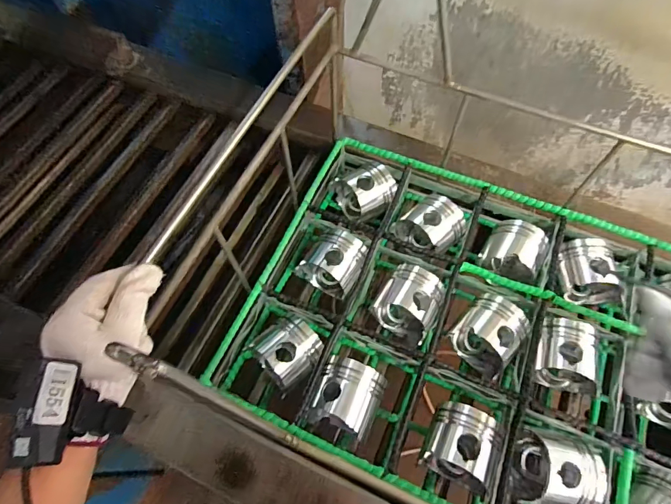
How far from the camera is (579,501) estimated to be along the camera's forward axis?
490 mm

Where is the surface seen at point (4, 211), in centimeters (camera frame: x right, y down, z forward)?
(-69.6, -8.4, 86.0)

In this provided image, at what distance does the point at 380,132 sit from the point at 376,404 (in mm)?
537

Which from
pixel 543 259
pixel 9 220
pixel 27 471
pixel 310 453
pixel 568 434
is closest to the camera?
pixel 27 471

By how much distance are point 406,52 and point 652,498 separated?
1.109 metres

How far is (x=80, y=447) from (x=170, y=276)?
0.451 meters

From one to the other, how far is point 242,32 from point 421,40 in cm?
48.7

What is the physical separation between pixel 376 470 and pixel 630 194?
122.5 cm

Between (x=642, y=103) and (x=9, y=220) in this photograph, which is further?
(x=642, y=103)

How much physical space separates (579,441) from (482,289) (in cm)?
23.1

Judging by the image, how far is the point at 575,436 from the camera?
1.753 feet

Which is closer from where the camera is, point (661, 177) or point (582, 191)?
point (661, 177)

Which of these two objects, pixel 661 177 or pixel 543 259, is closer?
pixel 543 259

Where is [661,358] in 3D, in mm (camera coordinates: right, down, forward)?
(346, 113, 434)

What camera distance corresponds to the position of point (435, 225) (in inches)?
25.82

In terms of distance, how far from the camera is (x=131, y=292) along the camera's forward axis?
1.136 ft

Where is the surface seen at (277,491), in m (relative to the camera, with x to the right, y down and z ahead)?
(-0.078, 0.325, 0.556)

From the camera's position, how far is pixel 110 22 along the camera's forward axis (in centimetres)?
86.6

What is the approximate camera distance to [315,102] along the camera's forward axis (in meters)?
0.948

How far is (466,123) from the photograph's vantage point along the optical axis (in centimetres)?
128.8

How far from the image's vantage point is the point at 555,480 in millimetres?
487

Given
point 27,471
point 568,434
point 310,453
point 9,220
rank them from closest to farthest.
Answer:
point 27,471, point 310,453, point 568,434, point 9,220

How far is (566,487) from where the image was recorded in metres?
0.493
